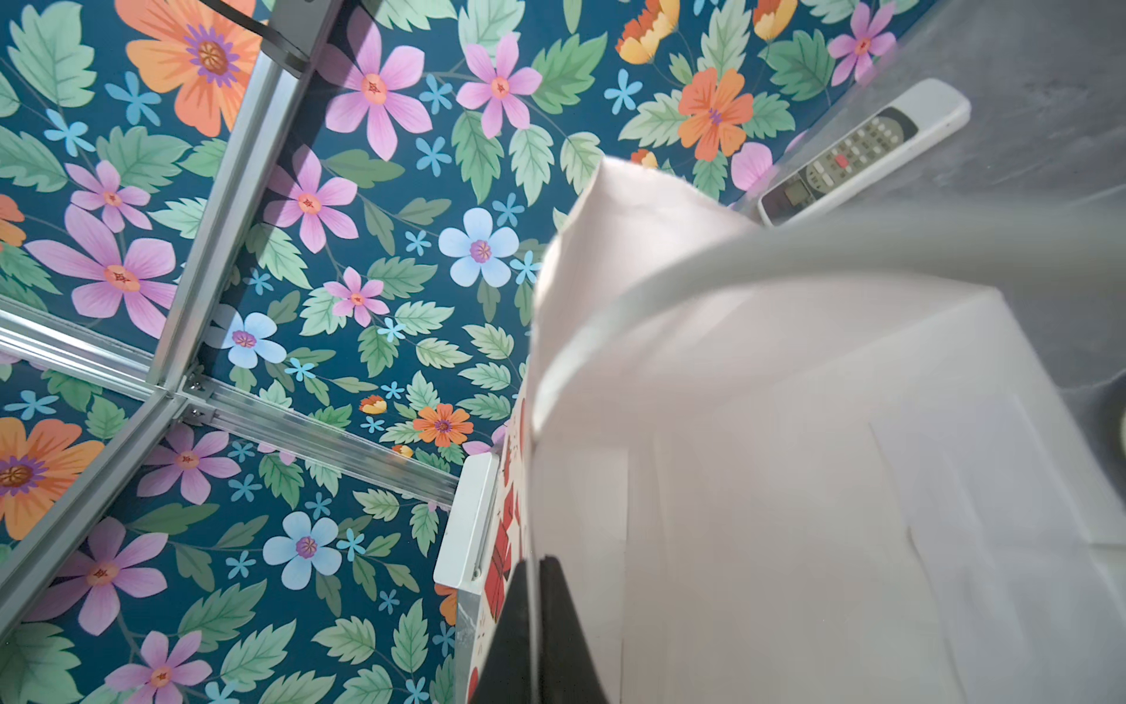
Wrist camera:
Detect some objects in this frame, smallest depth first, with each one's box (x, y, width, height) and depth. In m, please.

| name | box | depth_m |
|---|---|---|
| white remote control | [757, 79, 214, 147] | 0.276 |
| aluminum frame | [0, 0, 458, 638] | 0.441 |

